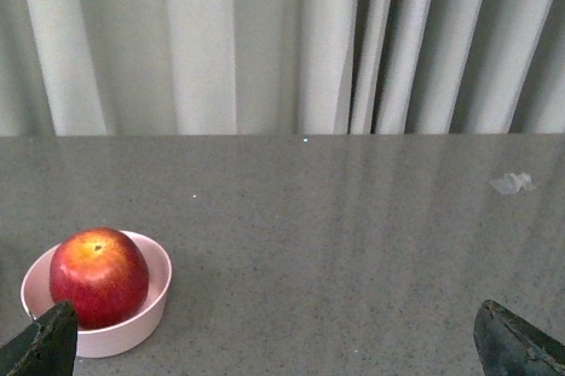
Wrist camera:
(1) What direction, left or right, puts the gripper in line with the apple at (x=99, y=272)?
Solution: I'd say left.
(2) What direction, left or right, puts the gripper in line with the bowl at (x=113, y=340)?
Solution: I'd say left.
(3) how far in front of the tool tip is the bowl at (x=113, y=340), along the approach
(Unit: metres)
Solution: About 0.182 m.
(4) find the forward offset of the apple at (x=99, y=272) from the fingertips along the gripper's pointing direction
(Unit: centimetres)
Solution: 20.7 cm from the fingertips.
